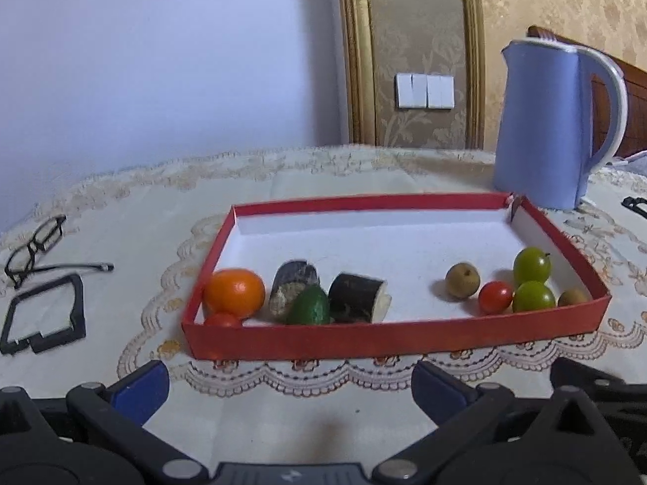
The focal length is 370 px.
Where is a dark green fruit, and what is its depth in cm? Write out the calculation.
Position in the image: (310, 308)
Endpoints: (292, 304), (329, 304)
Apparent size = 329 − 292 = 37 px
Physical size ≈ 2.3 cm
Depth = focal length × physical size ÷ apparent size = 370 × 2.3 ÷ 37 = 23.0 cm
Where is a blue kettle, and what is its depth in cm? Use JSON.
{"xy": [546, 161], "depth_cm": 38.1}
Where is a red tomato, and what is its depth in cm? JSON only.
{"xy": [497, 295], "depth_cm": 23.7}
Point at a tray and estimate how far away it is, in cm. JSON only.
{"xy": [406, 239], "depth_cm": 34.9}
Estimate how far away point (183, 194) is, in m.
0.521
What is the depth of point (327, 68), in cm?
87.0
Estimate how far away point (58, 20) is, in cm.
68.3
